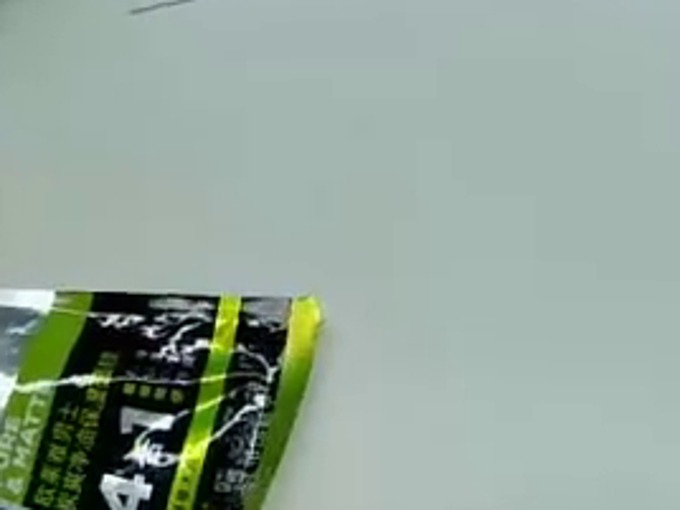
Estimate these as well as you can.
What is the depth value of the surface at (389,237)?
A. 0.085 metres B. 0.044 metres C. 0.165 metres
C
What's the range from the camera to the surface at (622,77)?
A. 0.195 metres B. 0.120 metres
A
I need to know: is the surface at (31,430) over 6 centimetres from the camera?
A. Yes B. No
A
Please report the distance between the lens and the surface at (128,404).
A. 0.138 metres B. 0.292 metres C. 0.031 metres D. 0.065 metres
A
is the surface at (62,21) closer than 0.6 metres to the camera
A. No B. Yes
B
